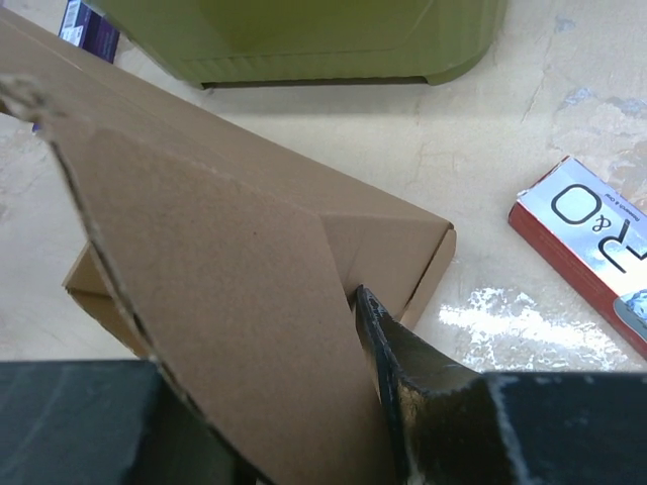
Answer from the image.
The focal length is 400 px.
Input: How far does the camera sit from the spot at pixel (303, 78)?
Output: About 36.2 cm.
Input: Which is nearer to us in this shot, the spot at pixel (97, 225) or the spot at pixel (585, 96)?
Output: The spot at pixel (97, 225).
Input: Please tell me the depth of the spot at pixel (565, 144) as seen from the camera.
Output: About 29.8 cm.
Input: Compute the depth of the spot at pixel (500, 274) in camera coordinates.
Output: About 28.7 cm.
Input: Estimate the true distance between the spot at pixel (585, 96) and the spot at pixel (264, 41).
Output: About 25.5 cm.
